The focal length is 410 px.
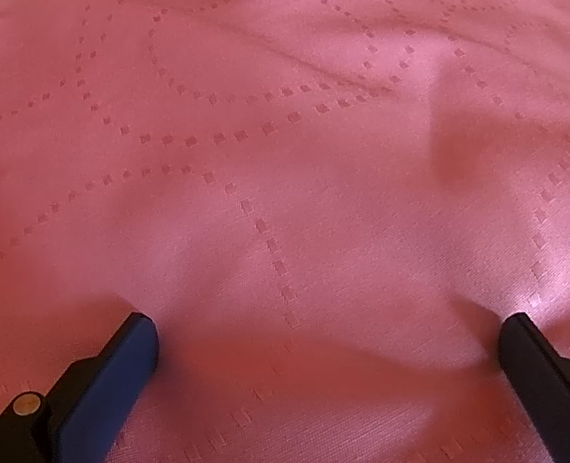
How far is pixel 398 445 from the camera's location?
8.2 cm

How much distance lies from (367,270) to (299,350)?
0.095ft

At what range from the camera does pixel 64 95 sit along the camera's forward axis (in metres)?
0.15

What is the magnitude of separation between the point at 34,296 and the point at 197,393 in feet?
0.19

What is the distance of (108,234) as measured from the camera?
0.12m

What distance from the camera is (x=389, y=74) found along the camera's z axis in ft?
0.51

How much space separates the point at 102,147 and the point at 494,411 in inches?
5.79

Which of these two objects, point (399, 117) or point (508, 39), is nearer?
point (399, 117)

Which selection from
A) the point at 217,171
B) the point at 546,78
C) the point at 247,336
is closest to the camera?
the point at 247,336

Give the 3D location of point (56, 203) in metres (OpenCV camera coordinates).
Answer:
(-0.077, -0.008, 0.123)

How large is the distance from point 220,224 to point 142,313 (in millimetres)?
34

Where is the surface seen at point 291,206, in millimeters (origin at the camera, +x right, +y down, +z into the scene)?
(2, -7, 121)

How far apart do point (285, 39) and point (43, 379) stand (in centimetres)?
15.8

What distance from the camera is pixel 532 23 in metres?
0.18

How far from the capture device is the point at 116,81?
6.04 inches

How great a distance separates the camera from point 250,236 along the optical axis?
4.56 inches

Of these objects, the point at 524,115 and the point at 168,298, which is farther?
the point at 524,115

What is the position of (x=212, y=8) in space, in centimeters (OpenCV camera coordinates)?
(-3.9, -11.0, 18.1)

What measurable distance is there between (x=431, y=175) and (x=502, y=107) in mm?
54

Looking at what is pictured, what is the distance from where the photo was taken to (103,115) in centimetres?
14.3

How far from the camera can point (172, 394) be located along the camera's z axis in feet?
0.30

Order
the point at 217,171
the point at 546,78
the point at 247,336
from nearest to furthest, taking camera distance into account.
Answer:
the point at 247,336 → the point at 217,171 → the point at 546,78

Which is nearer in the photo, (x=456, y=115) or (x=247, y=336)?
(x=247, y=336)
